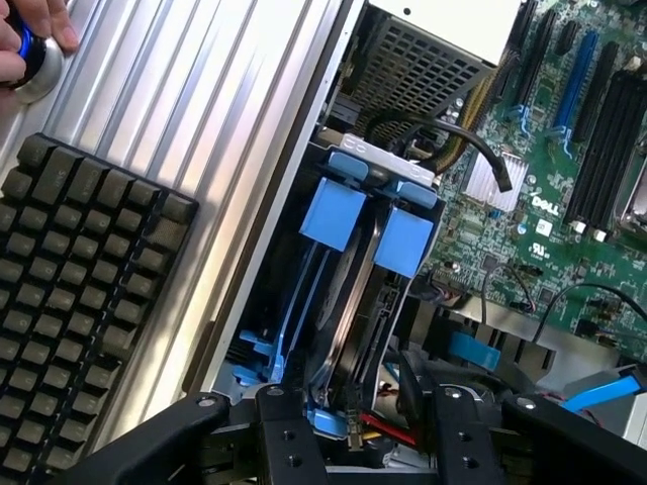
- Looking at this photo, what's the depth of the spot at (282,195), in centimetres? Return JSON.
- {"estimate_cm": 15.1}
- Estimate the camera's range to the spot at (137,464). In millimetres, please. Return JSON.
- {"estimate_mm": 77}
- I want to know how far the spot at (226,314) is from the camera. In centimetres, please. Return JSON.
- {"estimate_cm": 14.8}
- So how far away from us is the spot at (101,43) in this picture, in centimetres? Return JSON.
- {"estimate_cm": 30.1}
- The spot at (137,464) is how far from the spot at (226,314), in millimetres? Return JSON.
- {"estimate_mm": 73}
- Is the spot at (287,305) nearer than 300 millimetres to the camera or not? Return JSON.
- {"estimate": true}
